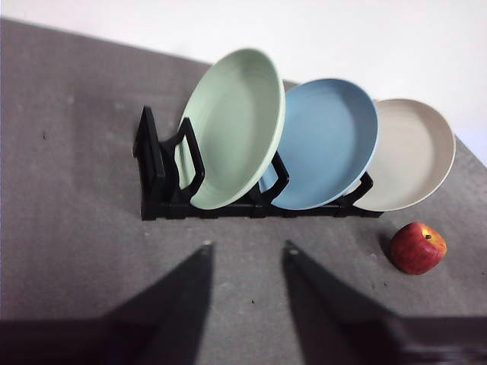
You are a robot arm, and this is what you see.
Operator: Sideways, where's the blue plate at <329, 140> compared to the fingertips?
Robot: right 113 mm
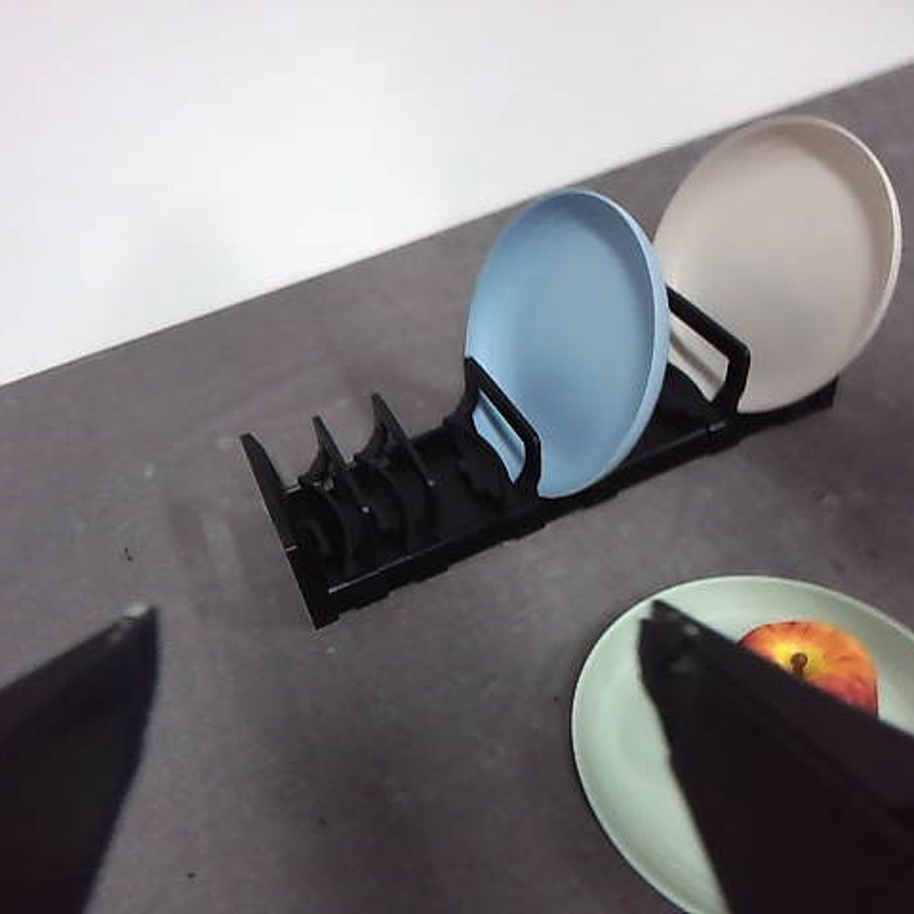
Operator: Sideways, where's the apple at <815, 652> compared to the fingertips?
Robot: right 202 mm
